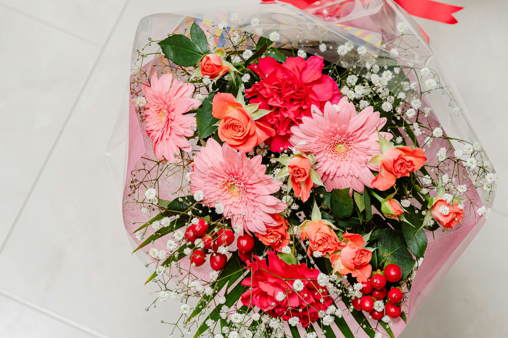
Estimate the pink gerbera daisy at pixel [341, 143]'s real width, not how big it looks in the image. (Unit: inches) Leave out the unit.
3.1
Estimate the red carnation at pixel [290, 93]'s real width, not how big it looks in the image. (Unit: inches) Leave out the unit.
3.3
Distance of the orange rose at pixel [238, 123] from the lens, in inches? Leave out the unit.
13.8
